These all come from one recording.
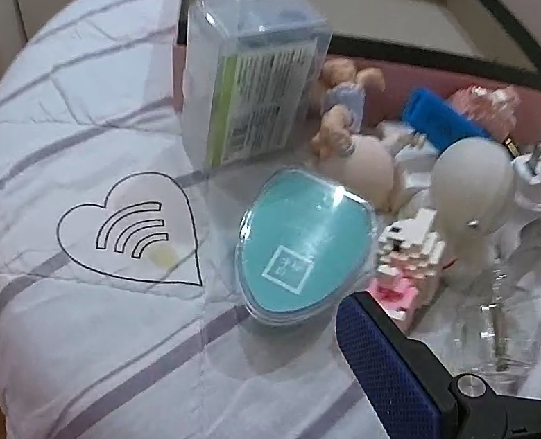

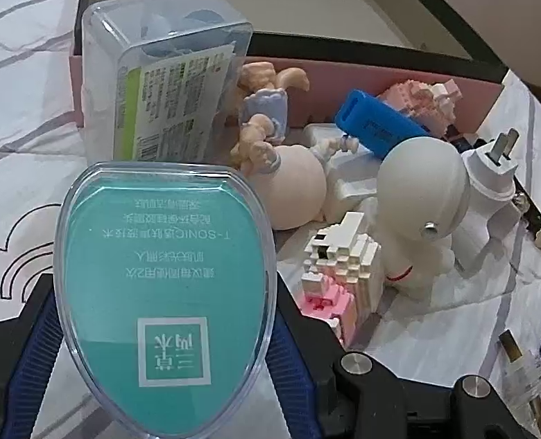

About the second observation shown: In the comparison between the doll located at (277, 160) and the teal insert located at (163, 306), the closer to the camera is the teal insert.
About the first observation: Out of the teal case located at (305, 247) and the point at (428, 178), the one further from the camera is the point at (428, 178).
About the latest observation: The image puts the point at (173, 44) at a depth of 13.3 centimeters.
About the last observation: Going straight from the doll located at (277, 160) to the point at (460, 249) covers 11.4 centimeters.
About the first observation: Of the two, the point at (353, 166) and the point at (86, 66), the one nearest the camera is the point at (353, 166).
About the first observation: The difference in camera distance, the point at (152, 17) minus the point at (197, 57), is 13.0 centimeters.
